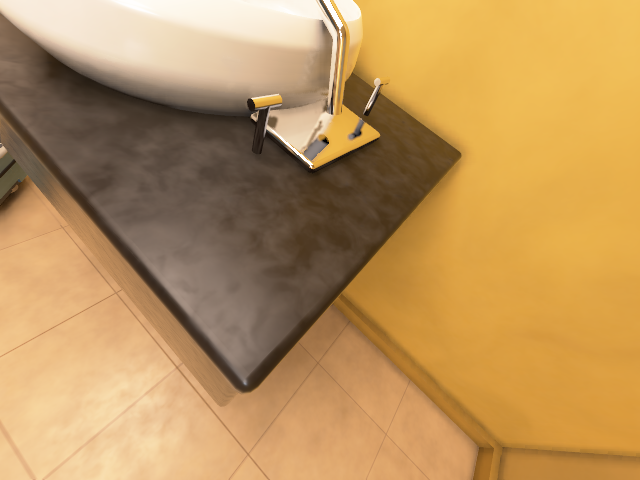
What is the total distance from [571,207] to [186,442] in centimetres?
146.1

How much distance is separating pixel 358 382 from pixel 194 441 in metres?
0.752

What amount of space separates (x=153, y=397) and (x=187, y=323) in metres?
1.051

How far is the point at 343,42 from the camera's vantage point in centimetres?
40.3

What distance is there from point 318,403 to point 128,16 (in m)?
1.360

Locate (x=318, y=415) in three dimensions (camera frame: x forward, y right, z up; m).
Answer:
(1.133, -0.007, -0.799)

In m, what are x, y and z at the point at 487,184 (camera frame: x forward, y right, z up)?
(0.734, 0.494, 0.164)

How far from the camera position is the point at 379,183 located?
0.488 meters

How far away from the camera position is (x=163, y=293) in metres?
0.248

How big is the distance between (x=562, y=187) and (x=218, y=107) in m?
0.824

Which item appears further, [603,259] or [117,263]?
[603,259]

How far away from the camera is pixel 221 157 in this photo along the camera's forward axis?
37.9 cm

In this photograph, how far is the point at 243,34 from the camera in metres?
0.337

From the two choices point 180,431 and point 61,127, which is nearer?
point 61,127

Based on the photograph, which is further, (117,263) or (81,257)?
(81,257)

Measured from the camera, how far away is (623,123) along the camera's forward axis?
0.527 meters

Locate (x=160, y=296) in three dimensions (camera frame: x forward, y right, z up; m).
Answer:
(0.249, -0.160, -0.057)

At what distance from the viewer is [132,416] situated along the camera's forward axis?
0.927 m

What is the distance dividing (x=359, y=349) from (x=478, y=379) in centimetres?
56.0

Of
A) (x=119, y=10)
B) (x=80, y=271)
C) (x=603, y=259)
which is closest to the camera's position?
(x=119, y=10)

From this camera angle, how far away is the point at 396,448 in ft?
3.822

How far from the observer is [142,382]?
99.1cm

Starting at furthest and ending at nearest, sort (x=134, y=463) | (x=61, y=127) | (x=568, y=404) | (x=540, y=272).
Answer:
(x=568, y=404) → (x=134, y=463) → (x=540, y=272) → (x=61, y=127)
